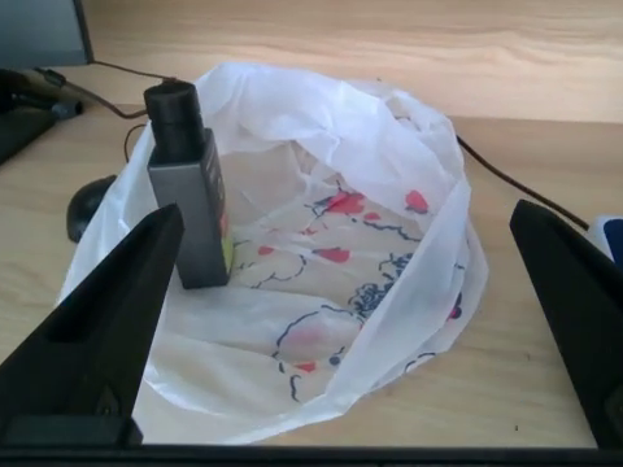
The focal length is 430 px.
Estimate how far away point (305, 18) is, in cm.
52.6
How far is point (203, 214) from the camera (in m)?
0.281
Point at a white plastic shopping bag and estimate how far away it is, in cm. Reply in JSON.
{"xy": [348, 300], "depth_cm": 30.1}
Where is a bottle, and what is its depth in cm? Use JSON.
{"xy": [183, 164], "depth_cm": 26.1}
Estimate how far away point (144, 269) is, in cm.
9.5
